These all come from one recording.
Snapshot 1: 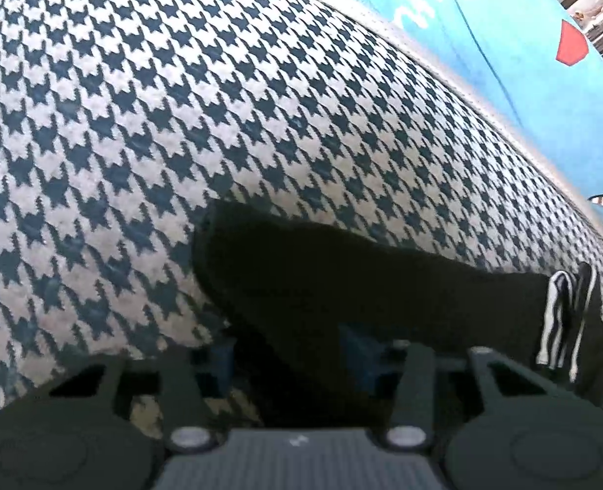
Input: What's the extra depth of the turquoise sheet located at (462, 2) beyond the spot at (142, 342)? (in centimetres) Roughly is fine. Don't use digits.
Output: eighteen centimetres
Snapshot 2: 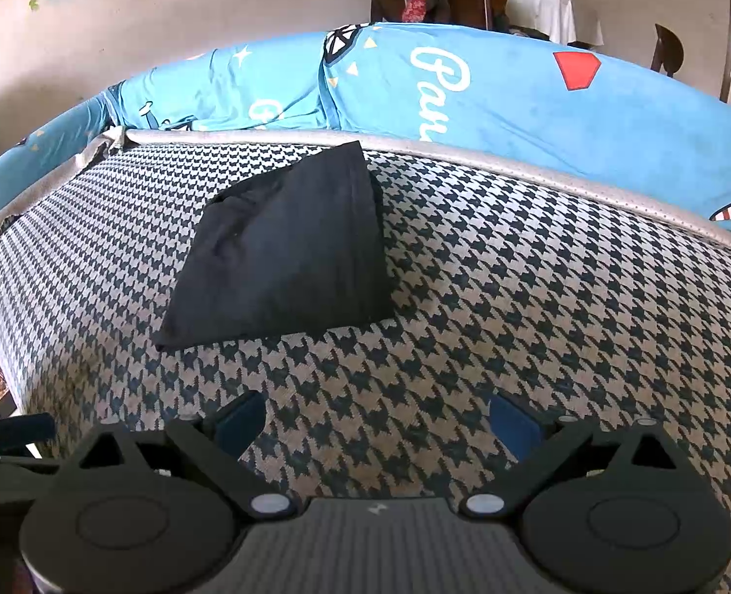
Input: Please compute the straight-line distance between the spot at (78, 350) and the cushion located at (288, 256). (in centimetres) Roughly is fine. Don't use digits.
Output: twenty-two centimetres
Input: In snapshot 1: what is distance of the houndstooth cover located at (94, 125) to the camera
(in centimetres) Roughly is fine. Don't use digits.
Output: sixteen centimetres
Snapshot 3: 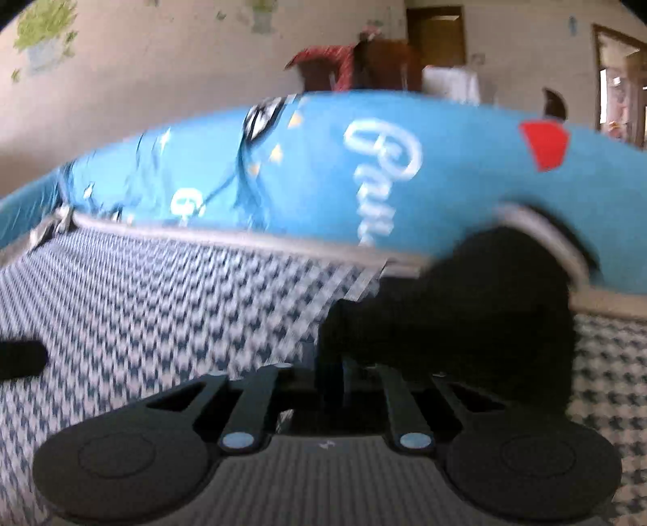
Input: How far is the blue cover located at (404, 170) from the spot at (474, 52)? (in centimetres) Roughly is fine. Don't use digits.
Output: three hundred ninety-four centimetres
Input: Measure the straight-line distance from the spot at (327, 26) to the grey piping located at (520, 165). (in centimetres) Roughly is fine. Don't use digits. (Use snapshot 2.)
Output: one hundred sixty centimetres
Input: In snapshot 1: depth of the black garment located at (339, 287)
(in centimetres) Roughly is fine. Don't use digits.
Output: eighteen centimetres
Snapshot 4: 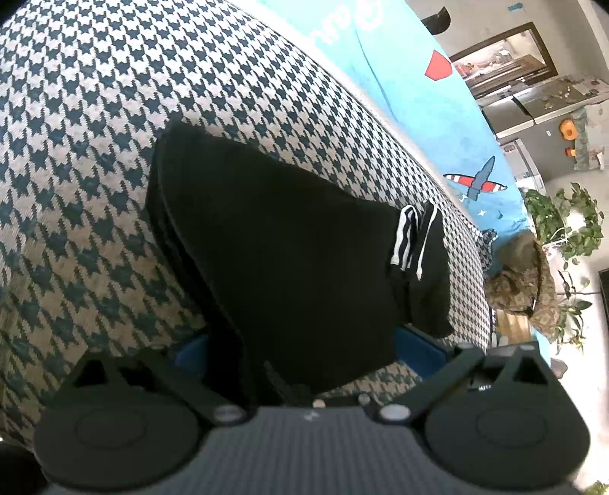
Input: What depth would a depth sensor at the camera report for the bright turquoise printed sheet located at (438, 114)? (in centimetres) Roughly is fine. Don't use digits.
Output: forty-nine centimetres
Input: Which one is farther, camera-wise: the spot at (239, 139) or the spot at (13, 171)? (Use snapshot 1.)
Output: the spot at (239, 139)
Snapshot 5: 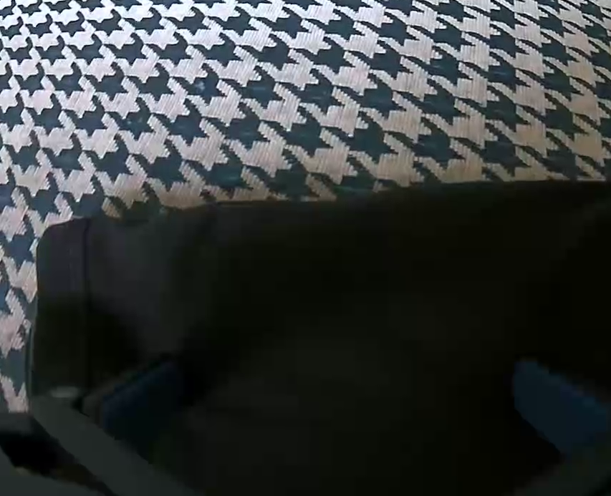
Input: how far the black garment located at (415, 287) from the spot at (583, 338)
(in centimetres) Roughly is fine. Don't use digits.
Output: five centimetres
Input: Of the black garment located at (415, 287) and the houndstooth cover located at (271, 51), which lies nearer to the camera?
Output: the black garment
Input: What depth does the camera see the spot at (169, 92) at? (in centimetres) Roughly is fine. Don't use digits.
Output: twenty-two centimetres
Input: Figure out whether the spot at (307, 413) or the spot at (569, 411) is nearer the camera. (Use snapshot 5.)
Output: the spot at (569, 411)
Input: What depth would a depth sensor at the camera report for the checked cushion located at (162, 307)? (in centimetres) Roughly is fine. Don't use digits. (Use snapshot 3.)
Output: twenty-seven centimetres
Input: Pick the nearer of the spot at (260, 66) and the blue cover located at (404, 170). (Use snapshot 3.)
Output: the blue cover located at (404, 170)
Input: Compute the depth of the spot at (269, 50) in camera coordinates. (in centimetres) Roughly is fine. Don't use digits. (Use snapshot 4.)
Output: twenty-seven centimetres
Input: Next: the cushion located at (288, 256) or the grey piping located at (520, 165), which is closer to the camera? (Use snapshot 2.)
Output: the cushion
